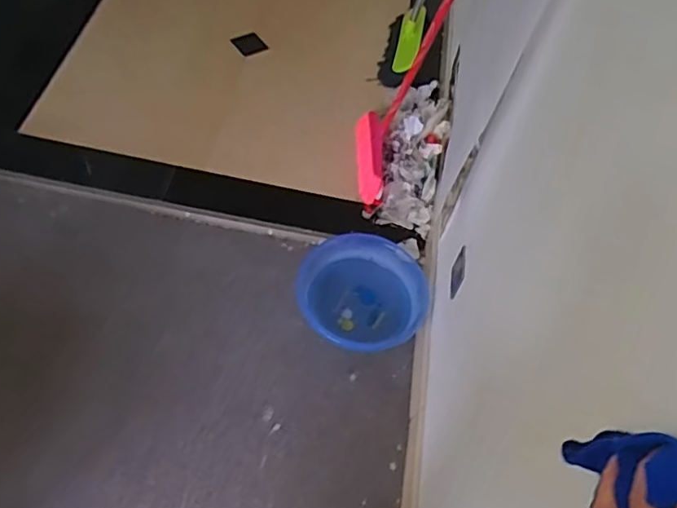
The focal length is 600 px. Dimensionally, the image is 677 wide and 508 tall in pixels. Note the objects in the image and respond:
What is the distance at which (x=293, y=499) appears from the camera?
1.224 meters

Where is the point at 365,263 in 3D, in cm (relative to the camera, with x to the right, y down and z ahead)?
(7.2, 2.7, 153.8)

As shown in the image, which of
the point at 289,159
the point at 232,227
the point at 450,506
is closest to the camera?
the point at 450,506

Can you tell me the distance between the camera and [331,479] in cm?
125.1

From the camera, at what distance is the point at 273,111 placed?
1.994 meters

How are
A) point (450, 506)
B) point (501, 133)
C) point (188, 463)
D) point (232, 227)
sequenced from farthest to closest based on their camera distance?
point (232, 227)
point (188, 463)
point (501, 133)
point (450, 506)

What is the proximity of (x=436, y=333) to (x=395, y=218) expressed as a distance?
18.08 inches

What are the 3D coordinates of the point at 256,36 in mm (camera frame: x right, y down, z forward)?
(-287, -767, 2176)

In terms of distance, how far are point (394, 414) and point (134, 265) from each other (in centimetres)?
75.0

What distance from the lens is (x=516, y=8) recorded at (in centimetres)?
114.1

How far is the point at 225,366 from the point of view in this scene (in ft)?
4.604

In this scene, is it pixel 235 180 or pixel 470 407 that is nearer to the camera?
pixel 470 407

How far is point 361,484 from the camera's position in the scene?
124.5 cm

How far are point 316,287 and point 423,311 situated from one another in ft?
0.905

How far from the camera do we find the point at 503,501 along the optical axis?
0.765m

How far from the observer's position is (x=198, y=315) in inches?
57.94

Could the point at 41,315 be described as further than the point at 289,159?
No

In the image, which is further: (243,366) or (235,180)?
(235,180)

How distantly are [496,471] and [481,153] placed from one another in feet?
2.233

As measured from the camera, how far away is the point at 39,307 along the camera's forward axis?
4.458 feet

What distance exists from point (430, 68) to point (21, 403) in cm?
163.9

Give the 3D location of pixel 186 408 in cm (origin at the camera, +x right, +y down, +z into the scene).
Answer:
(-33.9, 34.9, 133.5)

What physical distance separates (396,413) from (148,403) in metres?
0.561
